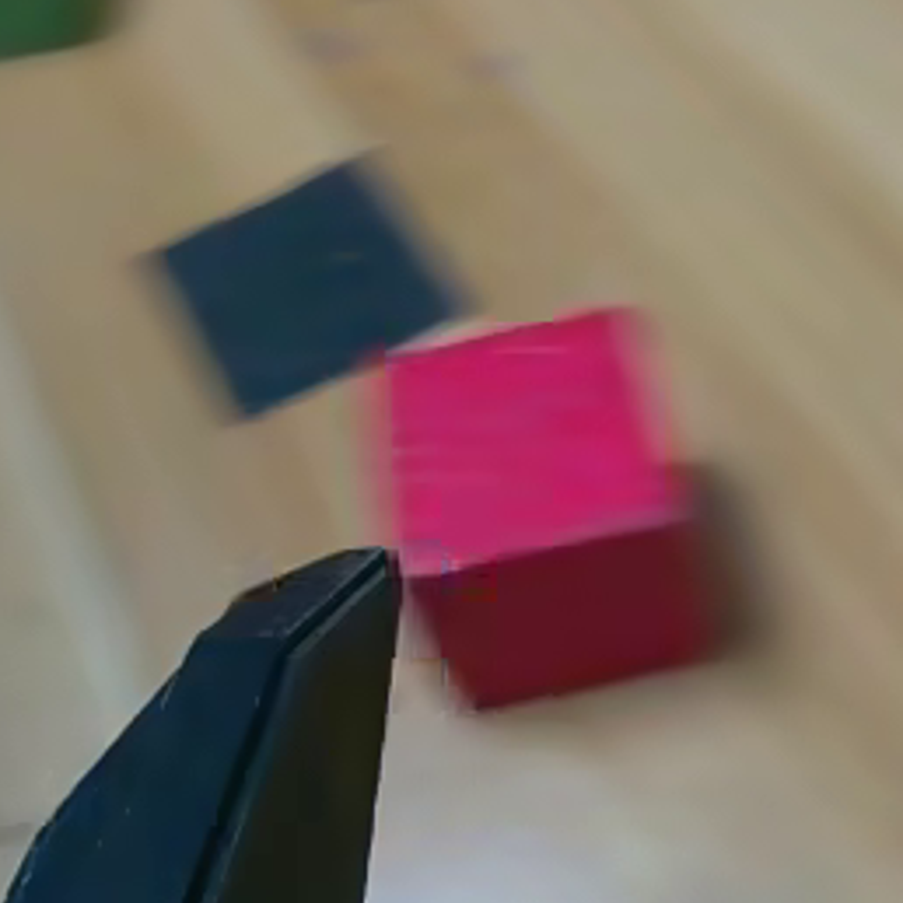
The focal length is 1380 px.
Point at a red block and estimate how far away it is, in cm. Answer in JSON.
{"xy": [537, 484], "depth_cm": 17.9}
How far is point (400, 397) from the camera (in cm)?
19.0
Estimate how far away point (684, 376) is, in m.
0.24
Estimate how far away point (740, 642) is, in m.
0.21
